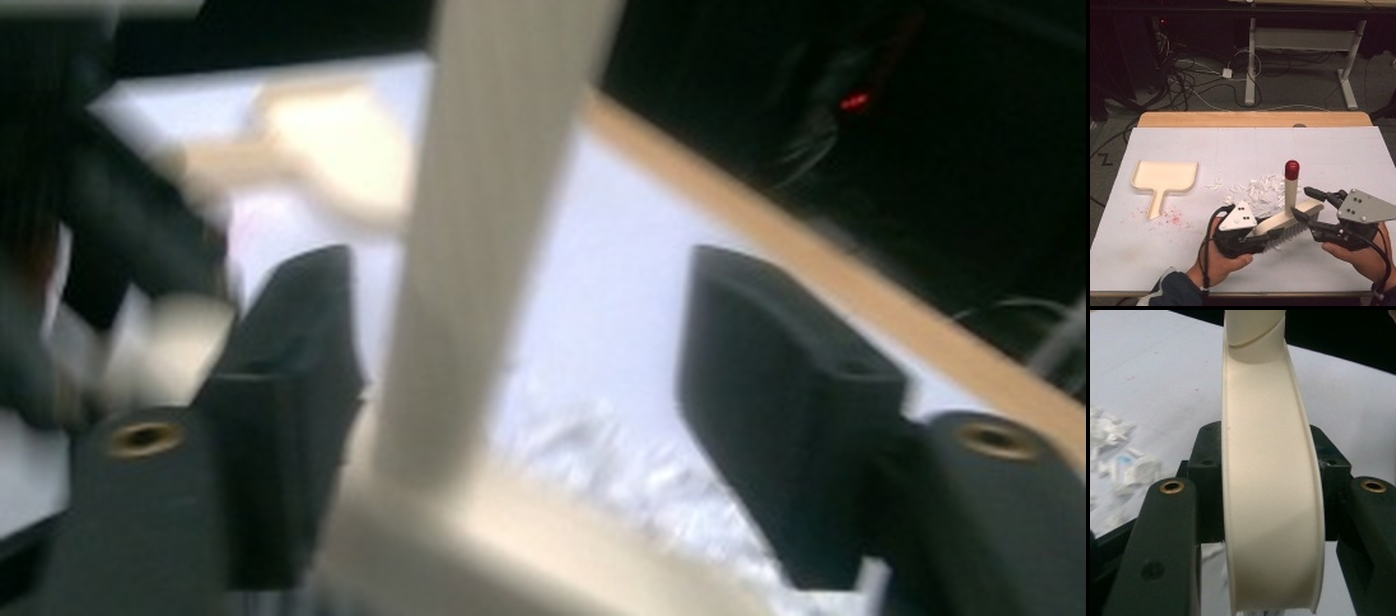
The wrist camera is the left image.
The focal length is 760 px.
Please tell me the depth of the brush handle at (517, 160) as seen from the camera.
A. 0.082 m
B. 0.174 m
A
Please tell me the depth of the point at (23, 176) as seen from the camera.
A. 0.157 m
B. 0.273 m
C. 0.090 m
A
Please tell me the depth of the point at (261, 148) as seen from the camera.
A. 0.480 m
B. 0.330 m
A
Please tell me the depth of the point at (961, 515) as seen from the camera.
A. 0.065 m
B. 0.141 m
A
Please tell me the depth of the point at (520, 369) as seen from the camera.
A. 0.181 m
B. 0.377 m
B
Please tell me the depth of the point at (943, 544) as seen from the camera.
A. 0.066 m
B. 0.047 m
A
